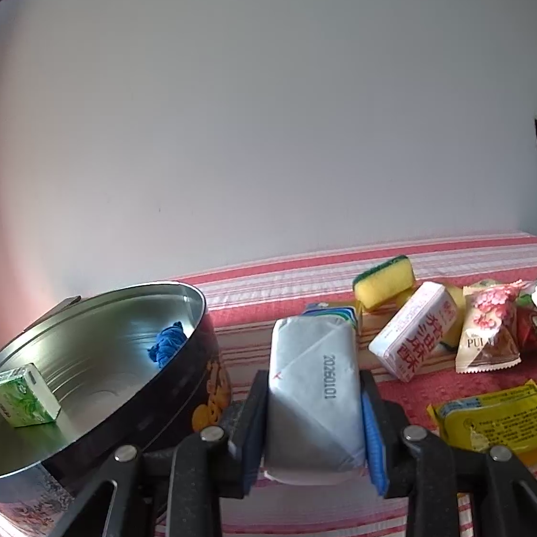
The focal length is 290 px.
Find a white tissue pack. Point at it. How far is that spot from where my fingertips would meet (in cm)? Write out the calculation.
Where the fingertips would meet: at (311, 380), depth ≈ 13.1 cm
White tissue pack: at (314, 429), depth ≈ 9.3 cm
Ahead = object depth - fingertip depth = 9.3 - 13.1 = -3.8 cm
Right of the fingertips ≈ 0.1 cm
Down from the fingertips ≈ 0.8 cm
Distance = √(ahead² + right² + down²) = √((-3.8)² + 0.1² + 0.8²) = 3.9 cm
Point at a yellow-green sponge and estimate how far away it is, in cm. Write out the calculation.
Pixel: (377, 285)
Edge pixels: (356, 297), (411, 265)
Apparent size = √((411 - 356)² + (297 - 265)²) = 64 px
Physical size ≈ 5.5 cm
Depth = focal length · physical size / apparent size = 290 · 5.5 / 64 = 24.9 cm
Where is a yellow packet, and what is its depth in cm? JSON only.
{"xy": [515, 418], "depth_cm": 11.9}
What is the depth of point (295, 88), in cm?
41.7
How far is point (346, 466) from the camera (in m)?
0.087
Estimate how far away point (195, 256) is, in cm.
52.6
